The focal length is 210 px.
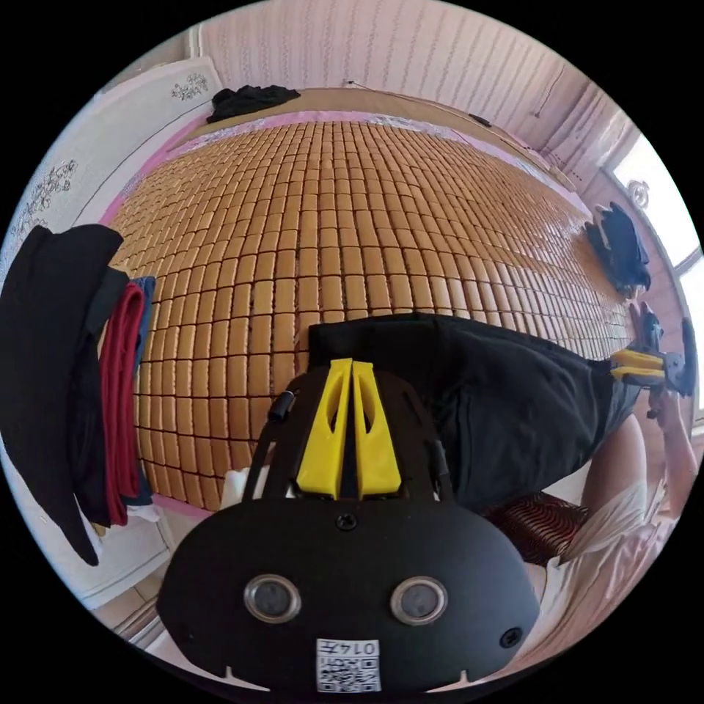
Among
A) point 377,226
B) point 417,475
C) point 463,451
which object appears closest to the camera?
point 417,475

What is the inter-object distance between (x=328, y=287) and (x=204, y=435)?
0.23m

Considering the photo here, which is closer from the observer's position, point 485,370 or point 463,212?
point 485,370

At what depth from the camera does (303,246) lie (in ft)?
0.81

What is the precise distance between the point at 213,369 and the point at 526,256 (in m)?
0.58

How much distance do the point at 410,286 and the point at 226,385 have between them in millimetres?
249

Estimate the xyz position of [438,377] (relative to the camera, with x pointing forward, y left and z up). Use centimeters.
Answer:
(22.3, -9.4, -2.0)

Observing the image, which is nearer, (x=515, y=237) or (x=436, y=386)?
(x=436, y=386)

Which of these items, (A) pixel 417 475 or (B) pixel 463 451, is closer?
(A) pixel 417 475

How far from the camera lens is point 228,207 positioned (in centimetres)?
26.3

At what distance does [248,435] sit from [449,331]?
0.25m

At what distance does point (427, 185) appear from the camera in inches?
12.33

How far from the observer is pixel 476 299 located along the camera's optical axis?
0.25 m

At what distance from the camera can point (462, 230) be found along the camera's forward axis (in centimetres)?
29.0

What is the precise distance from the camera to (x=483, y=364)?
0.22 metres

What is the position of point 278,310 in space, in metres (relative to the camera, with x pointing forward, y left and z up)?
(0.224, 0.089, 0.056)

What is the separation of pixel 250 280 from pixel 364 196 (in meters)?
0.23

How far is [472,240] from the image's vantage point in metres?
0.29

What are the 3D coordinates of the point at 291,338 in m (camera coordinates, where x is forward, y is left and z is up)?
(0.220, 0.070, 0.023)

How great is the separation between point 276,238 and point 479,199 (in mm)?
445

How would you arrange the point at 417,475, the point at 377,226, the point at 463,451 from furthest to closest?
the point at 377,226 → the point at 463,451 → the point at 417,475

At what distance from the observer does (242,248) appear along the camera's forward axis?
241 mm

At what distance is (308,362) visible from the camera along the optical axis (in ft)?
0.71
